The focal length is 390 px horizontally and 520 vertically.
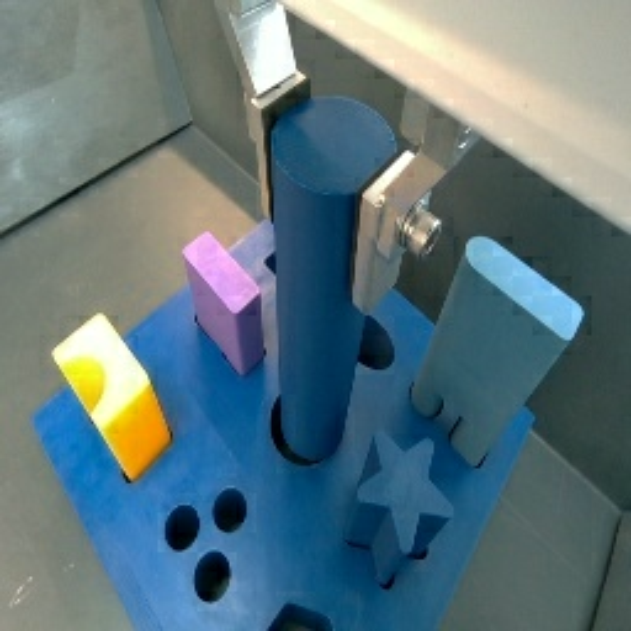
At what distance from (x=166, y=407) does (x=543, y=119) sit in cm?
23.1

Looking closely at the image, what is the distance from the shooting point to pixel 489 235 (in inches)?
11.23

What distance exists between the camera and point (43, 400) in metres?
0.29

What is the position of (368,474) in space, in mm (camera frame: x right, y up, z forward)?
(31, -62, 200)

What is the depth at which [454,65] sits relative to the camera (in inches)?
2.82

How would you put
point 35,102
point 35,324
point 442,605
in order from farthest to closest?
1. point 35,102
2. point 35,324
3. point 442,605

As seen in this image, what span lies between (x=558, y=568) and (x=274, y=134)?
0.924 ft

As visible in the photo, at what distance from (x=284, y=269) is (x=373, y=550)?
0.13m

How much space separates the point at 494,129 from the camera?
71mm

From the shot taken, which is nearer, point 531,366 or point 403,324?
point 531,366

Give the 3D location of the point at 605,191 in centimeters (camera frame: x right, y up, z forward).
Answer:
(4.9, 1.5, 6.3)

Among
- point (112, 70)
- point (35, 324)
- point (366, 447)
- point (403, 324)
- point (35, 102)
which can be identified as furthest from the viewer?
point (112, 70)

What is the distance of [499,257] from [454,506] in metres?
0.11

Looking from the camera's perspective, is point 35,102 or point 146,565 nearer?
point 146,565

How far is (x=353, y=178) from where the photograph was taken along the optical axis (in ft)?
0.38

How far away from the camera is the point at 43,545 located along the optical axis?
0.25 metres

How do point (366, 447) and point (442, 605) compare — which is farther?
point (366, 447)

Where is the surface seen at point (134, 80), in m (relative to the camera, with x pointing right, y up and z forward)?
(-0.199, 0.202, 0.436)

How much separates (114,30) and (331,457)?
427mm

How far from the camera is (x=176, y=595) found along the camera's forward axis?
194 millimetres

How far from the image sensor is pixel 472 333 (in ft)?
0.62

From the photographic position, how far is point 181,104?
0.46 metres

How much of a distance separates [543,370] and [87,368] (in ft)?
0.74
